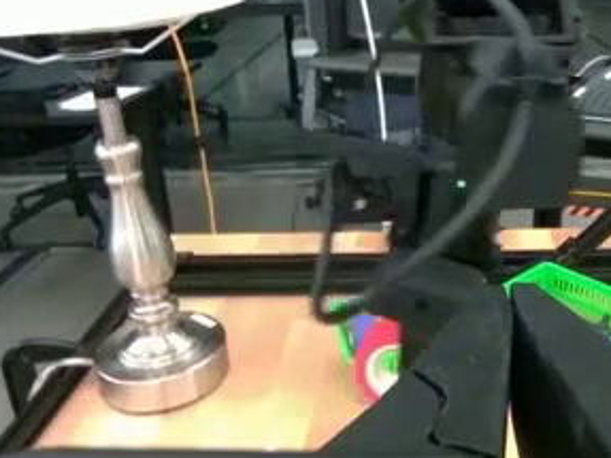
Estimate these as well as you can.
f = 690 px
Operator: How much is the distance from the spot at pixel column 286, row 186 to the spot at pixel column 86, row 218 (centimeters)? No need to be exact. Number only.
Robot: 95
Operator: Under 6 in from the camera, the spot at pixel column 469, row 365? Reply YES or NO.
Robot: YES.
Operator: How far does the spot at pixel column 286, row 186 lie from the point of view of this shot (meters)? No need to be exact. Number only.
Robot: 3.65
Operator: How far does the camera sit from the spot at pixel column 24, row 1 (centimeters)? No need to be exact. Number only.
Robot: 49
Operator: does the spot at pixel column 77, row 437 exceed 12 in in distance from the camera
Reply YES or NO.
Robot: YES.
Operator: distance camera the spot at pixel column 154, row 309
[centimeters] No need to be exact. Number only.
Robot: 72
